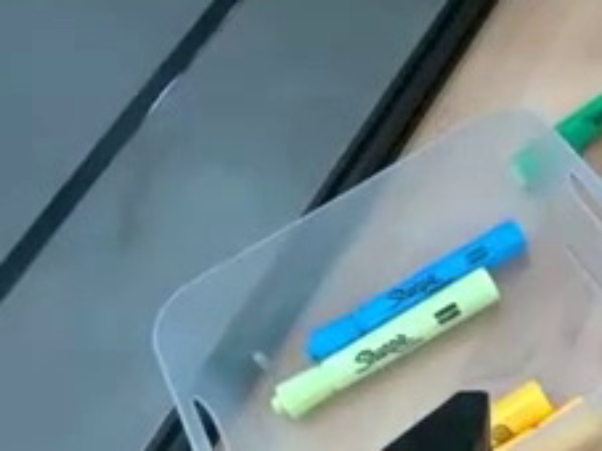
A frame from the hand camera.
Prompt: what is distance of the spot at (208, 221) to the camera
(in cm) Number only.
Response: 184.3

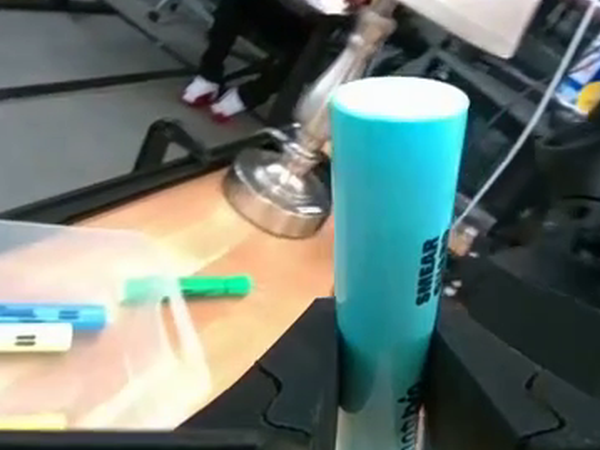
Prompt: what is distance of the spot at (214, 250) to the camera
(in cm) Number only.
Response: 54.1

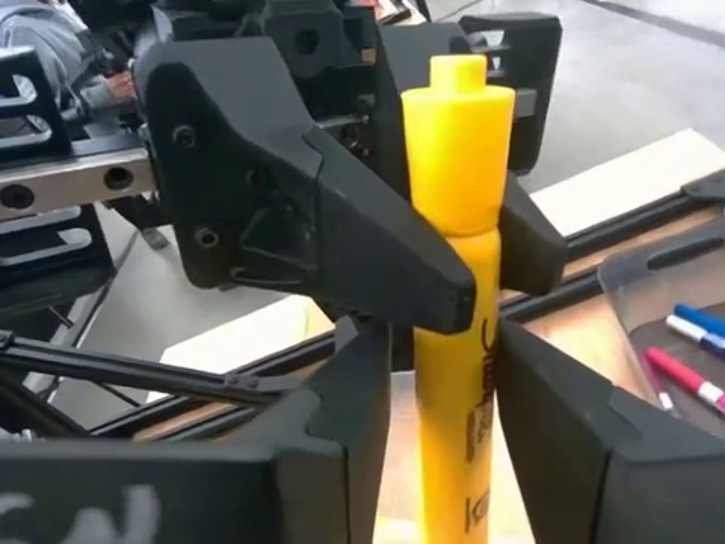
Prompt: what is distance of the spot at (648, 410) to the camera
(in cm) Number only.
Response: 6.4

